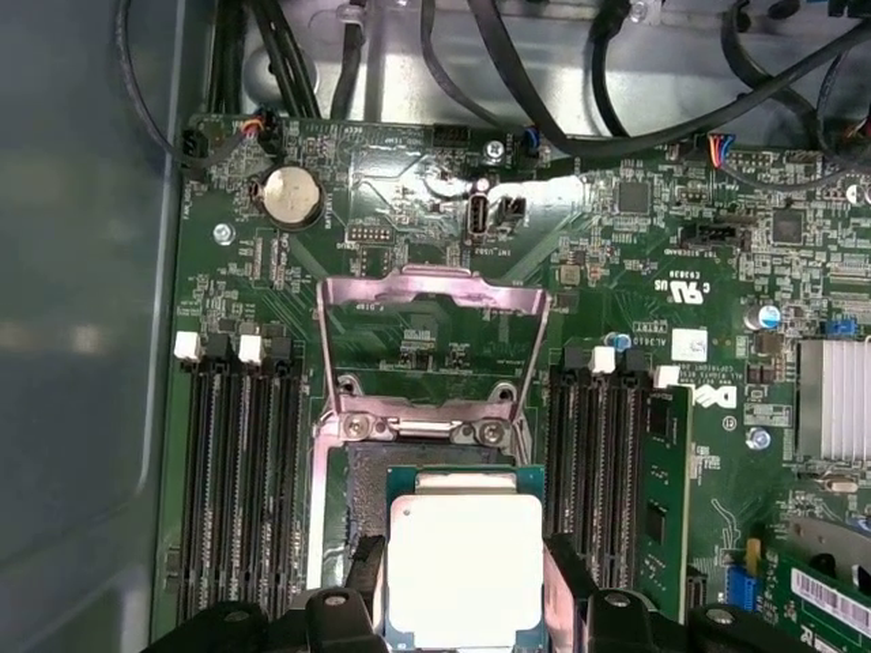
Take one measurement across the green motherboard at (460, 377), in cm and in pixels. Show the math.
Real size ≈ 22.4 cm
Edges: (170, 377), (796, 377)
Size in the image = 796 - 170 = 626 px
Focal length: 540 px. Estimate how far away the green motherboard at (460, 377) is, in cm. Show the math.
Distance = focal length × real size / size in the image = 540 × 22.4 / 626 = 19.3 cm
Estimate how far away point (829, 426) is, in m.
0.184
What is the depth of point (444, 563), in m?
0.149
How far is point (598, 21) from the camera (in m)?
0.209
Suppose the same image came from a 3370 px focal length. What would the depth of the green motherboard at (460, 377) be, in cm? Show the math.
Distance = focal length × real size / size in the image = 3370 × 22.4 / 626 = 120.6 cm
